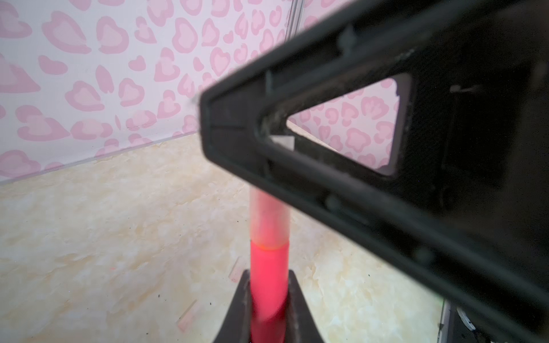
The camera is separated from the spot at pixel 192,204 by 41.8 cm.
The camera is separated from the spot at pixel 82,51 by 38.5 cm.
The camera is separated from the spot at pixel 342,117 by 71.8 cm.
